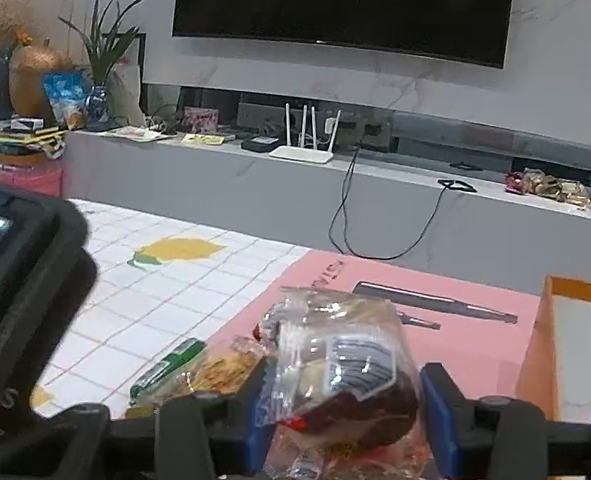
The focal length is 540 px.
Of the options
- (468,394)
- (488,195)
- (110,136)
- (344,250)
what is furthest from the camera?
(110,136)

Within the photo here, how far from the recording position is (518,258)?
4.928 feet

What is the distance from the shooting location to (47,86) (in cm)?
203.9

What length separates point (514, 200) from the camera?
148.0 centimetres

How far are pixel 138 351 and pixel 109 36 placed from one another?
191.8 cm

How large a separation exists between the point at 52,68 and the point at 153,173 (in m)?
0.751

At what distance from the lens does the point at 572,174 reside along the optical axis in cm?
163.5

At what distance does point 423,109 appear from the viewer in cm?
174.7

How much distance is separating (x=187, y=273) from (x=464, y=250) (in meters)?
1.157

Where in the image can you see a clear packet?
(347, 380)

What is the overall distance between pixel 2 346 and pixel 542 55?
5.797ft

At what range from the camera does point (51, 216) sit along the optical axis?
5.21 inches

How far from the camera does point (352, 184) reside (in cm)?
163.2

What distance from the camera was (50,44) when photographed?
2.248 metres

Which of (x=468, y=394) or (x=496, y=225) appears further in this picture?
(x=496, y=225)

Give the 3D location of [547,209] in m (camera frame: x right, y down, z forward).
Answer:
(0.709, -0.088, 1.437)

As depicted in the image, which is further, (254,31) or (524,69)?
(254,31)

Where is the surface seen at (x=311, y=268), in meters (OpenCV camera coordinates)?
(0.018, 0.031, 0.618)
